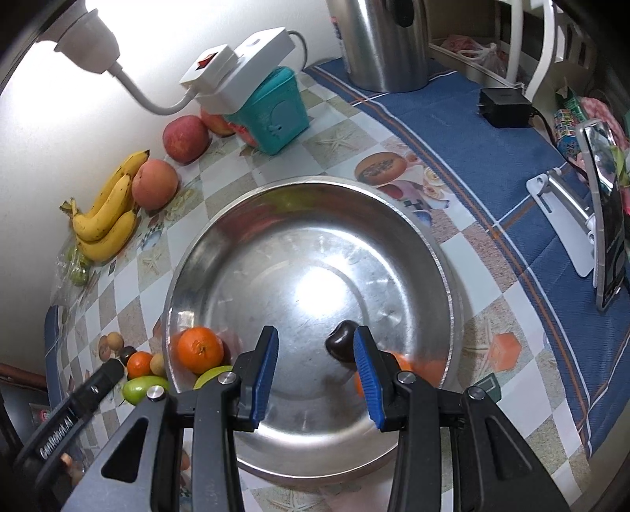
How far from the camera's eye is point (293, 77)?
0.19m

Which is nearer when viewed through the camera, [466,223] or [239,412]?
[239,412]

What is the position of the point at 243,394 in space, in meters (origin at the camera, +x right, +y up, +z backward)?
(-0.023, -0.042, -0.071)

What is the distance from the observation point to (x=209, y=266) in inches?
8.31

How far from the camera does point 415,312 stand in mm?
158

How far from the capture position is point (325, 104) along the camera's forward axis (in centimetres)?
26.7

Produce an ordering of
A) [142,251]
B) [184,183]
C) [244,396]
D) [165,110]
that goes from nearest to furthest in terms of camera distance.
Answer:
[244,396], [165,110], [142,251], [184,183]

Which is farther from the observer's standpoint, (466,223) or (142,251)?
(142,251)

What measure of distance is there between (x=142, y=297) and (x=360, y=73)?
16.12 inches

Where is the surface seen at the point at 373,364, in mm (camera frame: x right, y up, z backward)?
(23, -36, -88)

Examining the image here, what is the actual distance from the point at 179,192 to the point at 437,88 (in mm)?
394

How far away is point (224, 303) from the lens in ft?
0.69

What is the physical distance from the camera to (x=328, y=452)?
0.14m

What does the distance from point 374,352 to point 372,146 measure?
208 millimetres

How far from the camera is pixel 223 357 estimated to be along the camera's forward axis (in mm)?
185

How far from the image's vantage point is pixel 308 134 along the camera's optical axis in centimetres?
25.3

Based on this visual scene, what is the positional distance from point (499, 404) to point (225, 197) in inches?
13.00

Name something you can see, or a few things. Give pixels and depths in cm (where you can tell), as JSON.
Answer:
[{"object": "teal plastic box", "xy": [277, 114], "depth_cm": 21.3}, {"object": "dark glossy fruit", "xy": [341, 344], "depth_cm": 15.1}, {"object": "green fruit", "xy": [210, 377]}]
